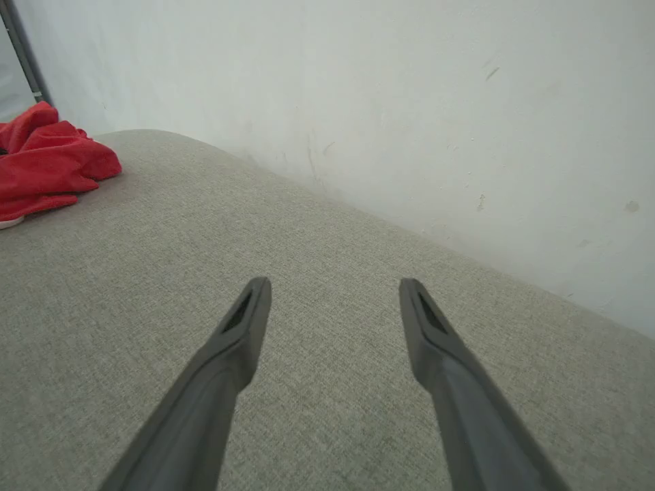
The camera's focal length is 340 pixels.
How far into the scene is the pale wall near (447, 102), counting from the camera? 35.2 centimeters.
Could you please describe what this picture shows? Two dark gripper fingers extend over a grey, fabric-like surface beside a pale, marked wall, with a crumpled red cloth at the left edge.
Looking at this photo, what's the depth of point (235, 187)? 35.0 centimeters.
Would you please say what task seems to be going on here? No clear task can be seen, though the gripper may be about to handle the red cloth.
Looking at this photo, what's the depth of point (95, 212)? 28.6 centimeters.
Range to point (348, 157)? 47.8 centimeters.
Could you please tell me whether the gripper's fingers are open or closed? Open, holding nothing
